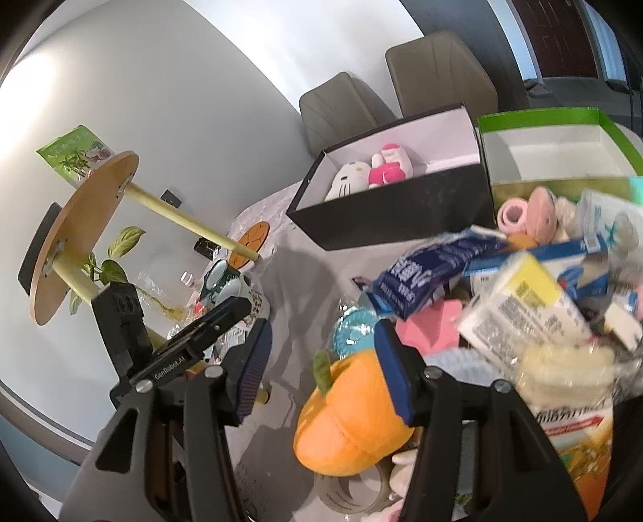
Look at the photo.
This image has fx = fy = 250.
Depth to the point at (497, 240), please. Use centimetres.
The range from the camera to the point at (497, 240) is 20.7cm.
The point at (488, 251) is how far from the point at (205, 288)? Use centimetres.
The segment joining the point at (205, 288) and the point at (488, 251) has a length of 65.3cm.
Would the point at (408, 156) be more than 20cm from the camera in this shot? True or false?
true
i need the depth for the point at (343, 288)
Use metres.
From the viewpoint of this photo, the point at (343, 288) is 0.397m away.
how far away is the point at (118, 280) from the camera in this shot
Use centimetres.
The point at (118, 280) has a depth from the camera of 41.5cm.
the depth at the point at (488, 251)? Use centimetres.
Relative to the camera, the point at (488, 251) sits at a depth of 19.8cm.
